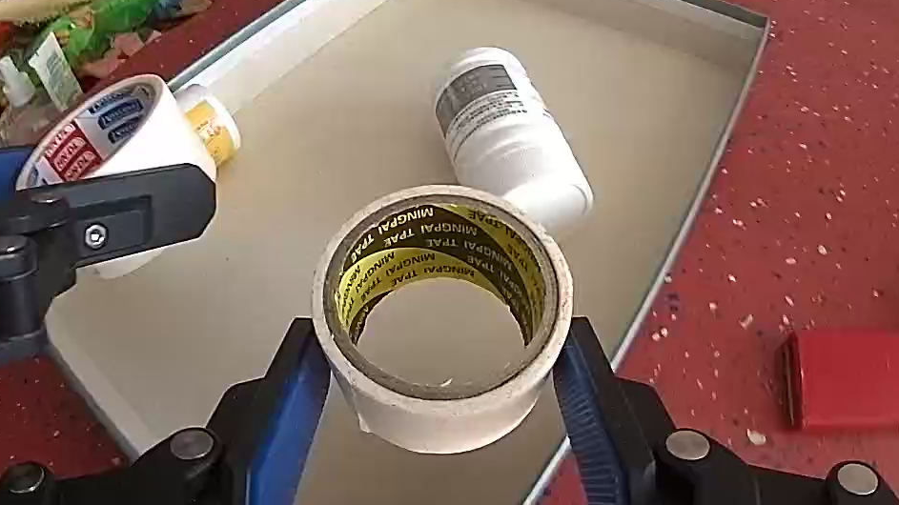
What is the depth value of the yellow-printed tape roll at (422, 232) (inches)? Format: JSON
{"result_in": 4.8}
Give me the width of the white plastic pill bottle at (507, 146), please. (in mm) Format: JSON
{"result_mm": 37}
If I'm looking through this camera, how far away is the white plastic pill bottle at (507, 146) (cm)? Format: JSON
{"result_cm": 18.0}
